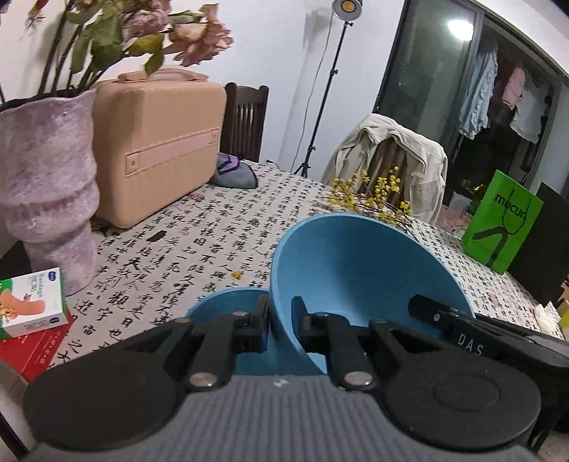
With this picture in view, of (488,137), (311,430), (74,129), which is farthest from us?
(488,137)

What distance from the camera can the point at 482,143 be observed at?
259.1 centimetres

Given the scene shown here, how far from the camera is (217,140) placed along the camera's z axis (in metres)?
0.553

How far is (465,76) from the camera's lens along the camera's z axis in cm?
148.0

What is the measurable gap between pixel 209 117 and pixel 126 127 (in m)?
0.221

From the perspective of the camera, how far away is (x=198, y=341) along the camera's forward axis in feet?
0.279

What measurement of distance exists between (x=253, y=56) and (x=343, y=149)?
642 mm

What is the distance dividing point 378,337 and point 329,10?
2.048m

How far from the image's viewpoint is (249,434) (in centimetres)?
4.1

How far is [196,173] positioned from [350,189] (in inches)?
18.56

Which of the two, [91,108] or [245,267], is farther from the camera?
[245,267]

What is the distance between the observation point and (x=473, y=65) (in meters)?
1.408

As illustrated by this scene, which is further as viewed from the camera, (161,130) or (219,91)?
(219,91)

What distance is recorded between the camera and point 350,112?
5.767 feet

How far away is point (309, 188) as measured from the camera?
0.755 m

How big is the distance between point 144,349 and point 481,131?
3.814 meters

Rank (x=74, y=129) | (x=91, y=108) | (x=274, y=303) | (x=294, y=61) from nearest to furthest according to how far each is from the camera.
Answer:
(x=274, y=303)
(x=74, y=129)
(x=91, y=108)
(x=294, y=61)

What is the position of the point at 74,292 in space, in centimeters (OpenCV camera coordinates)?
(-27.6, 7.5, 26.8)

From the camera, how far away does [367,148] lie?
1.265 m

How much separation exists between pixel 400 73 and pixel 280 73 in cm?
108.3

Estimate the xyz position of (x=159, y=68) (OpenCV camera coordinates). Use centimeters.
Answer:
(-13.4, -18.4, 22.4)

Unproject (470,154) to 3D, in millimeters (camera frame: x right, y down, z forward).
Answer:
(2474, -1082, 2725)

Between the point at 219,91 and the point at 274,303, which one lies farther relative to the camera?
the point at 219,91
